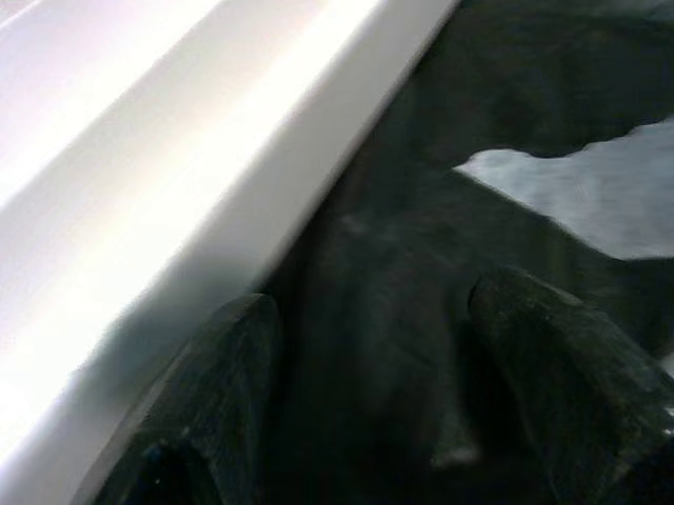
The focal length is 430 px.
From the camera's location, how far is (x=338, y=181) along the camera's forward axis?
0.13 meters

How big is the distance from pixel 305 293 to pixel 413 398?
3.7cm

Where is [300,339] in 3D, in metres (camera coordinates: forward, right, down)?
(0.107, -0.010, 0.021)

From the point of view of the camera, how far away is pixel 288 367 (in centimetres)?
10.4

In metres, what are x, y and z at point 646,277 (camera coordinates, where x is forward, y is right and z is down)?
(0.107, 0.076, 0.006)

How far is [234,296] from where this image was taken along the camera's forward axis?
0.334ft

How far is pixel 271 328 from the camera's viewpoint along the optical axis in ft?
0.31

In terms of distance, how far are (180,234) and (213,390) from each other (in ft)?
0.12

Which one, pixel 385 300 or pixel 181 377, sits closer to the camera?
pixel 181 377

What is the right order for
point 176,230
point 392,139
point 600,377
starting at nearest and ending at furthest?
point 600,377, point 176,230, point 392,139

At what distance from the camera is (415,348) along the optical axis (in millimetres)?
104

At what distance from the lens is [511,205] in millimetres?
123

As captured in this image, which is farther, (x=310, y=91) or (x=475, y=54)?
(x=475, y=54)

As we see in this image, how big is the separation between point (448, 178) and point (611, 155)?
0.05m

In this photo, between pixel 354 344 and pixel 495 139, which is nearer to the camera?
pixel 354 344

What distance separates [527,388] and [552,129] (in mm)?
88

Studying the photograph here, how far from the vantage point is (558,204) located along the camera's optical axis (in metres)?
0.12

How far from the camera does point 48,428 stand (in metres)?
0.07

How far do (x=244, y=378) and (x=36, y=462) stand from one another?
0.04 m

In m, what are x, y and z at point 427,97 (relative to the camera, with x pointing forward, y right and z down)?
(0.146, 0.029, -0.053)

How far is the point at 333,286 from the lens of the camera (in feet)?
0.36

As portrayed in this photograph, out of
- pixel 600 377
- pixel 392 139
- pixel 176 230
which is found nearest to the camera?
pixel 600 377

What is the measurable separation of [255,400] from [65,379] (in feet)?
0.11
